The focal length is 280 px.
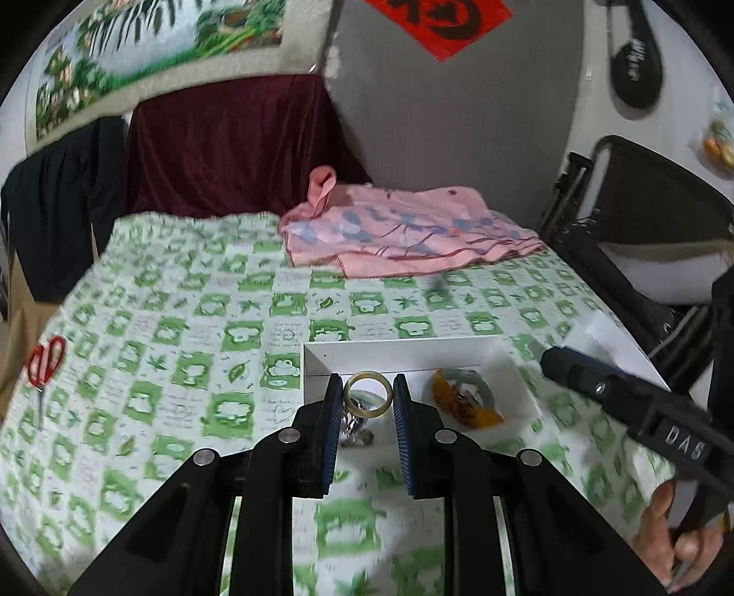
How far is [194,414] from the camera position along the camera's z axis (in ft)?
0.649

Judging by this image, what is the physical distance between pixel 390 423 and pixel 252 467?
0.176 meters

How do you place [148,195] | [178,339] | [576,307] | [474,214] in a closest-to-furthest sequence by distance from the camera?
[178,339] < [576,307] < [148,195] < [474,214]

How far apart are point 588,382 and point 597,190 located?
83.4 cm

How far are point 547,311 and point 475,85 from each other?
62.3cm

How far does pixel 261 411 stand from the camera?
21.3cm

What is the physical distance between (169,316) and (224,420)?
0.165 meters

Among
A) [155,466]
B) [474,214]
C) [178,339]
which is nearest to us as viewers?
[155,466]

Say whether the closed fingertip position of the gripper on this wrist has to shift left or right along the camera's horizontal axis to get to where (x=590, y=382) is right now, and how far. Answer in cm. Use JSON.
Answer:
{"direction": "right", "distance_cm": 10.8}

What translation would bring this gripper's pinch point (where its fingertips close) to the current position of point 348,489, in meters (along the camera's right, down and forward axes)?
(-0.014, 0.094, 0.045)

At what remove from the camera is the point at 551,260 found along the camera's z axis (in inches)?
20.23

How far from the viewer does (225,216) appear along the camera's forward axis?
1.545 feet

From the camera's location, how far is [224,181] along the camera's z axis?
45.2 centimetres

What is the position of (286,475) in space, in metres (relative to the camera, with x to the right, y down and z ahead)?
(-0.022, 0.044, 0.065)

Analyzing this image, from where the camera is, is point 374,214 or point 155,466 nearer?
point 155,466

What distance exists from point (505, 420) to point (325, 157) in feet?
1.736

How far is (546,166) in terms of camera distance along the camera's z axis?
26.95 inches

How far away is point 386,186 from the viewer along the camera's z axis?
2.344ft

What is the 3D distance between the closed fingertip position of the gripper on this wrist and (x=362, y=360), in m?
0.113

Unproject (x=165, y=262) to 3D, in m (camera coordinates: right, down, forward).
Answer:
(-0.321, -0.080, 0.359)

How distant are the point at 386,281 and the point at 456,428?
21.6 centimetres

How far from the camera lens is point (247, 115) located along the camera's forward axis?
382mm

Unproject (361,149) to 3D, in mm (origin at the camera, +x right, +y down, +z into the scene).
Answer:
(-18, -419, 640)

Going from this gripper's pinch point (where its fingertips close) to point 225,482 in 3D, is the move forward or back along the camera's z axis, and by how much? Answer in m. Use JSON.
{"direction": "back", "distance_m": 0.067}

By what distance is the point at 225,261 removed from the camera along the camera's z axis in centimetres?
37.2

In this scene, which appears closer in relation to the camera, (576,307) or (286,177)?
(576,307)

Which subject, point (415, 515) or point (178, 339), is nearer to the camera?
point (415, 515)
